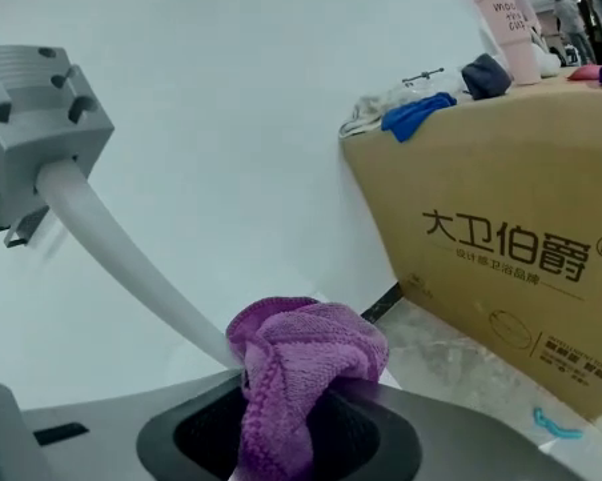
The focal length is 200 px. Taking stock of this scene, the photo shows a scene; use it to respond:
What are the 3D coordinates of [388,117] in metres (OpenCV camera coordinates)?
(0.171, -0.244, 0.366)

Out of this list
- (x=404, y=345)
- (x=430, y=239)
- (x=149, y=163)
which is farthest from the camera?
(x=404, y=345)

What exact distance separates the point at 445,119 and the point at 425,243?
303 mm

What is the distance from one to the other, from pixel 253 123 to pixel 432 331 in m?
0.808

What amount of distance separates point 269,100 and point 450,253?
0.565 meters

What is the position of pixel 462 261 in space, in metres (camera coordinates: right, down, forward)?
(0.368, 0.035, 0.396)

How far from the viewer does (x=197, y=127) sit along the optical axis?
418 mm

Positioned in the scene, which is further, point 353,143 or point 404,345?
point 404,345

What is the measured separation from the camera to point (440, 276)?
493 mm

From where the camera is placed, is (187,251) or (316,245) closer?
(187,251)

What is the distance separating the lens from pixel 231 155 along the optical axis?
0.460m

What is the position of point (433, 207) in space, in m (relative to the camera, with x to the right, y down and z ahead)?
(0.280, -0.078, 0.396)

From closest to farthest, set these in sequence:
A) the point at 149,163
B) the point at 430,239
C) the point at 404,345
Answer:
1. the point at 149,163
2. the point at 430,239
3. the point at 404,345

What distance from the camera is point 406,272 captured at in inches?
24.77

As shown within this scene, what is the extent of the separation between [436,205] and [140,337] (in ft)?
2.613

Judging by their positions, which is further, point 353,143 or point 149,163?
point 353,143

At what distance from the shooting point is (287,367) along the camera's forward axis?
0.079m

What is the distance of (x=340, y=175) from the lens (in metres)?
0.573

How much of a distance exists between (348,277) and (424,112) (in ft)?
1.580

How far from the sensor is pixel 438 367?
0.481 m

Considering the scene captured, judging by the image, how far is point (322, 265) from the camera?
0.597 m

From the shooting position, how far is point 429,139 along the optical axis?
315 mm

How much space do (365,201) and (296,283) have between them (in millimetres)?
325
